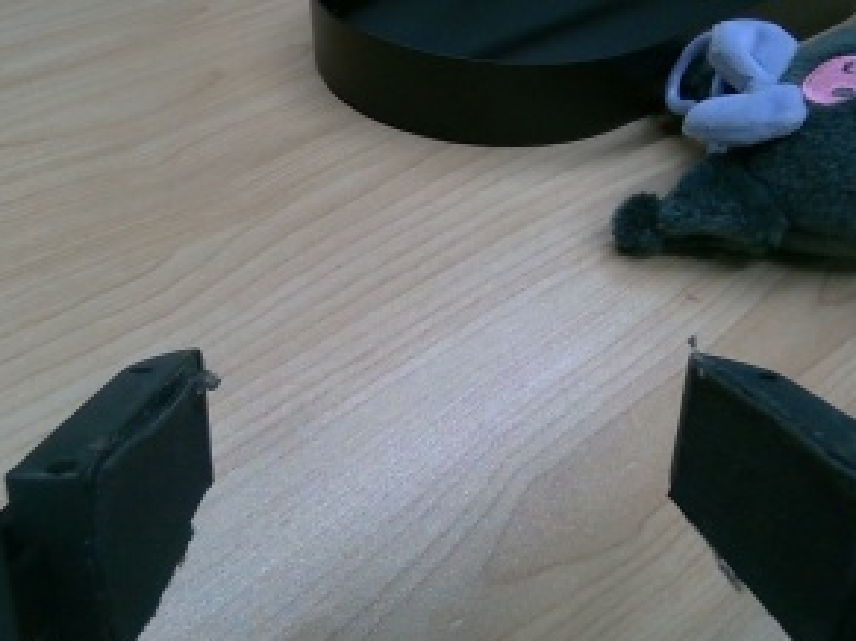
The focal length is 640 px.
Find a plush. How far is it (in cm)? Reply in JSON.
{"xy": [845, 124], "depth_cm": 16.1}
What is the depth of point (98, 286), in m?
0.184
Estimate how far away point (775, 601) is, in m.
0.075
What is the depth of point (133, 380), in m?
0.086
